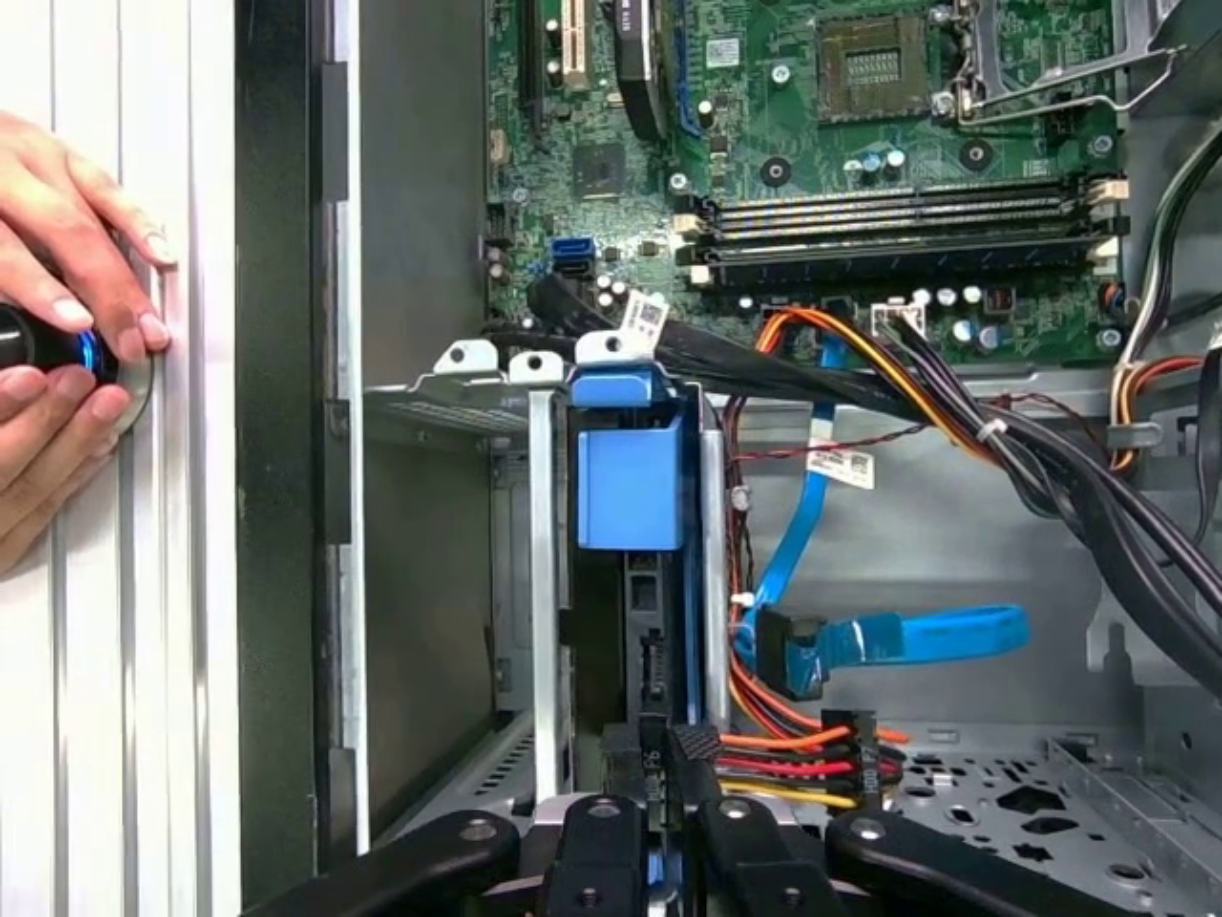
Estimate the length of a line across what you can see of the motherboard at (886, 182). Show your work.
Actual size: about 23.8 cm
Endpoints: (489, 182), (1123, 182)
Size in pixels = 1123 - 489 = 634 px
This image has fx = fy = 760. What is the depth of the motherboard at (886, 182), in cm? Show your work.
Depth = focal length * actual size / size in pixels = 760 * 23.8 / 634 = 28.5 cm
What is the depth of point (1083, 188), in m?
0.27
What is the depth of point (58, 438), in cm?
33.6
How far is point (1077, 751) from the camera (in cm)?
28.4
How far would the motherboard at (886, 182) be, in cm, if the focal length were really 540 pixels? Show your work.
Depth = focal length * actual size / size in pixels = 540 * 23.8 / 634 = 20.3 cm
